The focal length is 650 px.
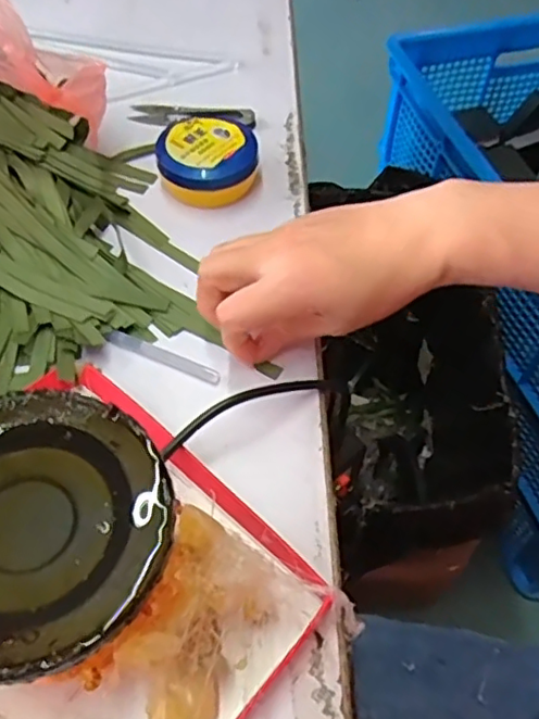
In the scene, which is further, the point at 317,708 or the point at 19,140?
the point at 19,140

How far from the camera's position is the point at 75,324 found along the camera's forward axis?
1.308ft

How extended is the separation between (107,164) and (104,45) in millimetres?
168

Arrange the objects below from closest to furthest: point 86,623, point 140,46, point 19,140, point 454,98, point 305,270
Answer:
point 86,623 → point 305,270 → point 19,140 → point 140,46 → point 454,98

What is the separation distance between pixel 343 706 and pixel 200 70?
52.1 cm

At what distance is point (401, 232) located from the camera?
338 mm

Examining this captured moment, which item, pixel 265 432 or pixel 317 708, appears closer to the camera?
pixel 317 708

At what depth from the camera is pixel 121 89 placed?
1.845 feet

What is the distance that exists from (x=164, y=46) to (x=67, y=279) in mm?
301

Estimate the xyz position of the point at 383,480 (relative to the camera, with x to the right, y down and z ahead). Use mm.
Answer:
(180, 192, 1021)

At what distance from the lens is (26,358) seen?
1.309 ft

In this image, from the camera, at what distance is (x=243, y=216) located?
47.3 cm

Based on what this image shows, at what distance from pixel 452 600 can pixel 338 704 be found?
89.3 centimetres

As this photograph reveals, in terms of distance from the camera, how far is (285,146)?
1.718 ft

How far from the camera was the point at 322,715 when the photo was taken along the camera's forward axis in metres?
0.288

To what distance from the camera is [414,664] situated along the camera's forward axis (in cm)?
40.6

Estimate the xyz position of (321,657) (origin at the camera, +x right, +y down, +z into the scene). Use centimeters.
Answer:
(2.4, 14.0, 30.2)

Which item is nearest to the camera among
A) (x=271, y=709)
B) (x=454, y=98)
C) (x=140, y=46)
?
(x=271, y=709)

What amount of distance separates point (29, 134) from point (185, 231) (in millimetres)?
147

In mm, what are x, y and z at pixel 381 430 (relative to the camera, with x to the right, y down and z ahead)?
(185, 117, 1064)

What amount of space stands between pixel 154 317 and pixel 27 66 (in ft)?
0.529

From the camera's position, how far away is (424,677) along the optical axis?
1.311 ft

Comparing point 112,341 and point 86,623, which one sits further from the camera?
point 112,341
